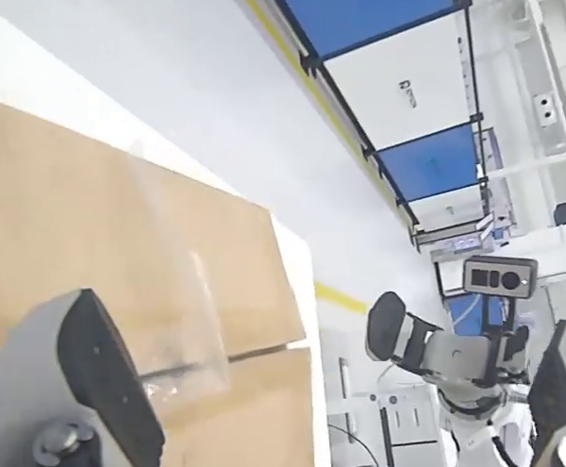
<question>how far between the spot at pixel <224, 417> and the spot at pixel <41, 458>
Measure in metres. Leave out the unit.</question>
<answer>0.22</answer>
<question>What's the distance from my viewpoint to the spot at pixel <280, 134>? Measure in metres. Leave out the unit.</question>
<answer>2.80</answer>
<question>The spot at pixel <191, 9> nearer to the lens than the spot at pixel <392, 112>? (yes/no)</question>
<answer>Yes.</answer>
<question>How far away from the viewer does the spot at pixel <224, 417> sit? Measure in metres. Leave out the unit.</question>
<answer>0.28</answer>
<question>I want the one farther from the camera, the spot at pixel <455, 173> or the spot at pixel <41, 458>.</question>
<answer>spot at pixel <455, 173></answer>
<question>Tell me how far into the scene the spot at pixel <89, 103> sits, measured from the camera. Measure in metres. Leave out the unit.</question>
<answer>0.47</answer>
